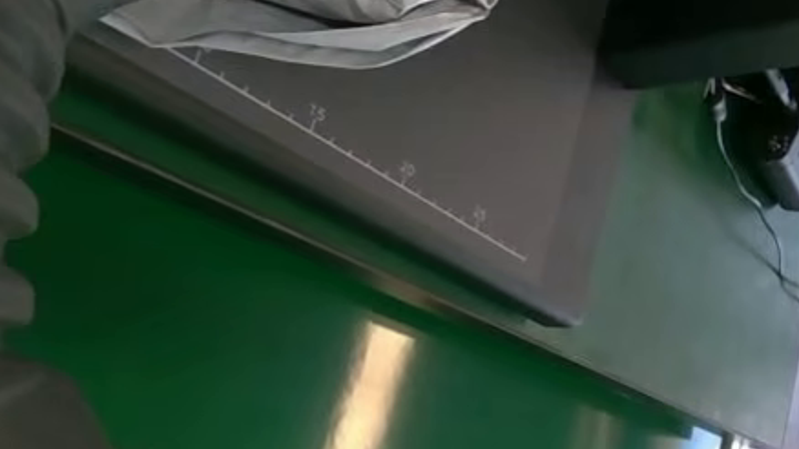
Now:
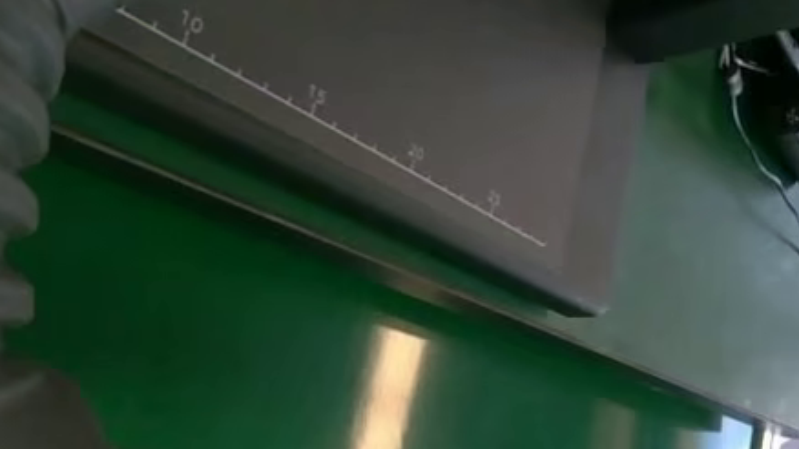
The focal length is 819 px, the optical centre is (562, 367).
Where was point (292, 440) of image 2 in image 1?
[276, 430]
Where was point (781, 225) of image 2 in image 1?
[759, 245]
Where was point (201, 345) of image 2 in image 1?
[195, 337]
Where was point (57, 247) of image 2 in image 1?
[65, 239]
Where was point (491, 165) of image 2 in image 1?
[478, 182]
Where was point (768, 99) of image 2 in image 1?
[753, 123]
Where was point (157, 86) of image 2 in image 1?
[169, 100]
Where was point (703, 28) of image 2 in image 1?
[692, 62]
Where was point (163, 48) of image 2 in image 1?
[176, 66]
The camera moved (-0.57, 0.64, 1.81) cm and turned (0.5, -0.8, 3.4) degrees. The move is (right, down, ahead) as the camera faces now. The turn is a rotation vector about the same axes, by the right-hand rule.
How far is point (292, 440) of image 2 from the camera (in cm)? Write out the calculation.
Same point in image 1: (276, 430)
Lens distortion: small
Without the rotation = (276, 430) rotated by (-0.5, 0.8, -3.4) degrees = (293, 453)
Shift in y = 453 - 440 = 13 px
Pixels from centre = 453 - 367 = 86 px
Depth = (focal length × move down - pixels from centre × move ahead) / shift = (819 × 0.64 - 86 × 1.81) / 13 = (524.16 - 155.66) / 13 = 368.5 / 13 = 28.3 cm
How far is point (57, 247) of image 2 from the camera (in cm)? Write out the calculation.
Same point in image 1: (65, 239)
Lens distortion: small
Without the rotation = (65, 239) rotated by (-0.5, 0.8, -3.4) degrees = (75, 276)
Shift in y = 276 - 247 = 29 px
Pixels from centre = 276 - 367 = -91 px
Depth = (focal length × move down - pixels from centre × move ahead) / shift = (819 × 0.64 - (-91) × 1.81) / 29 = (524.16 - (-164.71)) / 29 = 688.87 / 29 = 23.8 cm
